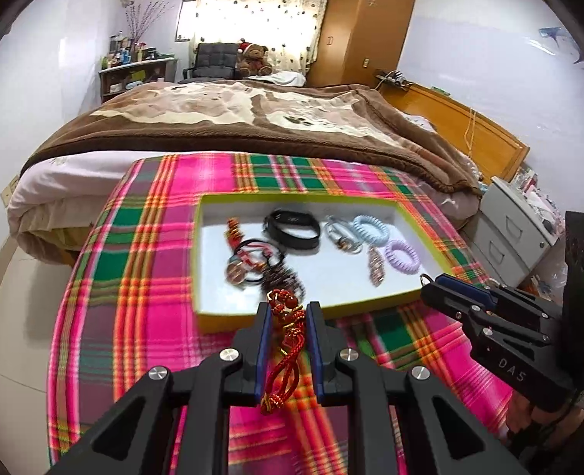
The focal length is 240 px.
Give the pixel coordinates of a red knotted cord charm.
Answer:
(286, 343)

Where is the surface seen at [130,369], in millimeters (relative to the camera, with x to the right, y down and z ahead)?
(-123, 99, 127)

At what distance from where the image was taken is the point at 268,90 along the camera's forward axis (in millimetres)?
1425

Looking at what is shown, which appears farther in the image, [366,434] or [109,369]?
[109,369]

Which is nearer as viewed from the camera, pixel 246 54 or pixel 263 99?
pixel 263 99

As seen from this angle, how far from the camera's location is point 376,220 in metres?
0.322

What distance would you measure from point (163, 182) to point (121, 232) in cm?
11.3

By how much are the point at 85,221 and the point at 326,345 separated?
61.2cm

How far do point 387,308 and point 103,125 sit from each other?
2.622 feet

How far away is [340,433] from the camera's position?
12.8 cm

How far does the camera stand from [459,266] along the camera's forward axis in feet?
0.992

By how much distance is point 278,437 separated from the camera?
121 millimetres

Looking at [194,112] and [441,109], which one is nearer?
[194,112]

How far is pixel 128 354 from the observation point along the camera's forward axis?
0.135 meters

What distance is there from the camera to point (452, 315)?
0.129 metres

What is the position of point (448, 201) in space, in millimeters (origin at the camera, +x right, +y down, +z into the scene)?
(575, -139, 724)

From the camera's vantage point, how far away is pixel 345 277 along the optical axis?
0.789 feet

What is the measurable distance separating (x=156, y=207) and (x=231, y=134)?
0.315m
